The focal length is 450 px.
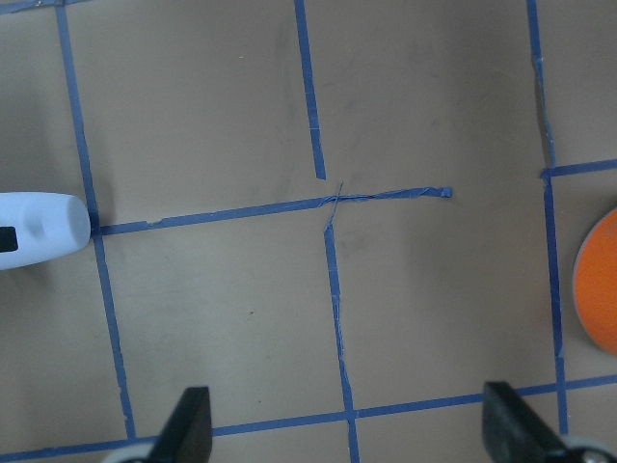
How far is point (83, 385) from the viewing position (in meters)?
0.493

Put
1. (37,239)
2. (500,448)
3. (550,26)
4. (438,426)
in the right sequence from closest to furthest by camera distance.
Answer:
(500,448), (37,239), (550,26), (438,426)

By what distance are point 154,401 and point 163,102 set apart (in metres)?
0.324

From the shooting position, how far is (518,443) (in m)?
0.120

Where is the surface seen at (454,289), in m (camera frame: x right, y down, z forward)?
(0.157, 0.062, 0.487)

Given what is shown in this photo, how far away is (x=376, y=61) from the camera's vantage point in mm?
461

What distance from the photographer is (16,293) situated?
1.582 feet

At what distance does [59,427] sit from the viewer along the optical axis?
498 millimetres

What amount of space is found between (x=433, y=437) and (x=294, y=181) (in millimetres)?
326

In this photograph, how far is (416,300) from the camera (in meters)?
0.488

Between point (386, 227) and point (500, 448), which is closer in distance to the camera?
point (500, 448)

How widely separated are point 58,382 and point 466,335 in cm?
45.3

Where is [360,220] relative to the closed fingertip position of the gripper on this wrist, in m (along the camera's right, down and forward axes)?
(0.041, -0.071, 0.318)

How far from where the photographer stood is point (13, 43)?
0.456 meters

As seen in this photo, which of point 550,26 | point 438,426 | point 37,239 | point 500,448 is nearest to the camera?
point 500,448

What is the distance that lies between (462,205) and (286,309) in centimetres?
21.9

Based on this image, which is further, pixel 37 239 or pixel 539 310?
pixel 539 310

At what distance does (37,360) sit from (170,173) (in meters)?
0.255

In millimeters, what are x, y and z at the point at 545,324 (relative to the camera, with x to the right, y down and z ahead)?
(259, 101, 492)

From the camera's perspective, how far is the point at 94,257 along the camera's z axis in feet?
1.572

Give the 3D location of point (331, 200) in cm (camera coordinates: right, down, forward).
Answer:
(2.3, -3.5, 47.6)

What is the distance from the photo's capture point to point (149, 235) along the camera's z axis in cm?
47.7

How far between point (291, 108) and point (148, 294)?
25.1 centimetres

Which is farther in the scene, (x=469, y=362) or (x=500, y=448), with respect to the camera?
(x=469, y=362)

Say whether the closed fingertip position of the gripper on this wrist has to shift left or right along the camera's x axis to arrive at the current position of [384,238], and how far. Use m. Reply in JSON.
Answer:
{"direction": "right", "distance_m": 0.068}

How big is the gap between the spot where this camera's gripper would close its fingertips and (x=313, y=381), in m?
0.352

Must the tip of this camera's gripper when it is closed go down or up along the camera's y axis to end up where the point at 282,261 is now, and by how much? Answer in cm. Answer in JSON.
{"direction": "up", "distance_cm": 2.7}
